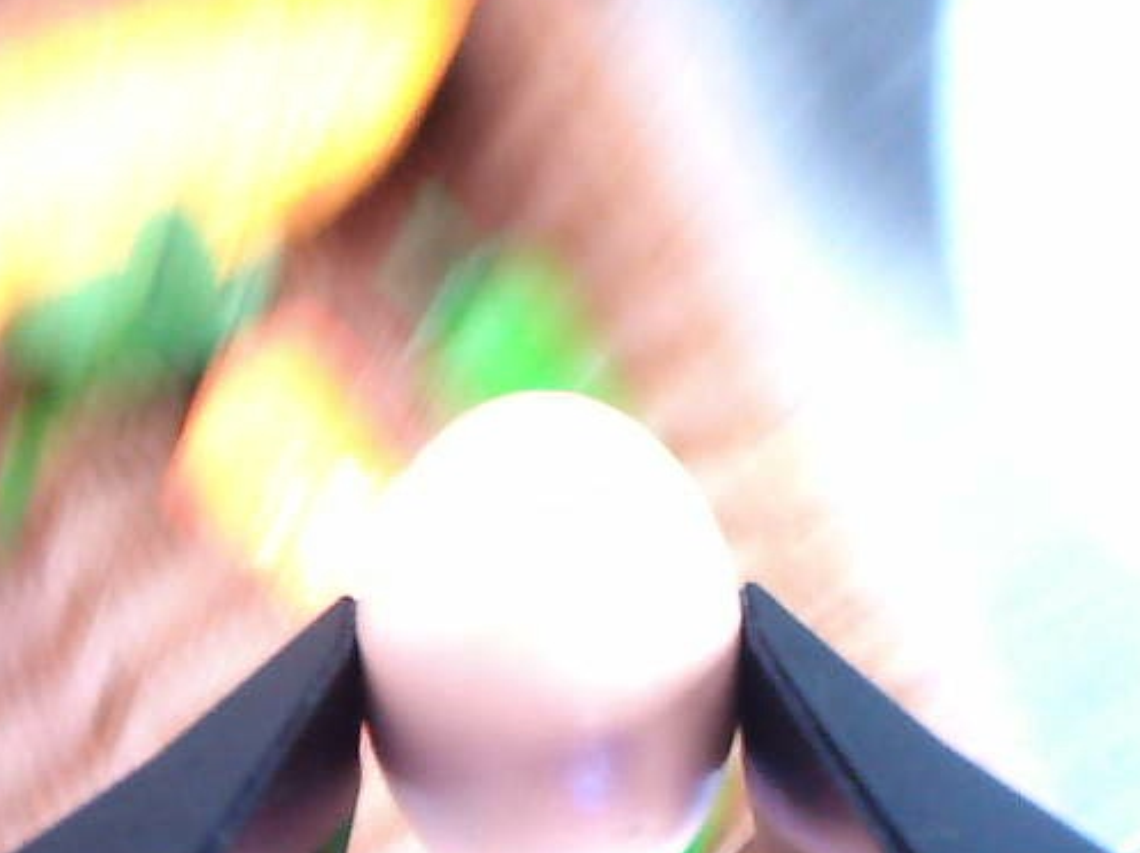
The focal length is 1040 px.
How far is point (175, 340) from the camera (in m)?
0.225
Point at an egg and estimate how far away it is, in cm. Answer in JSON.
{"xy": [549, 606], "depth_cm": 9.3}
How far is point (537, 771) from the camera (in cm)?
9.3
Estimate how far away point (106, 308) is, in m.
0.211
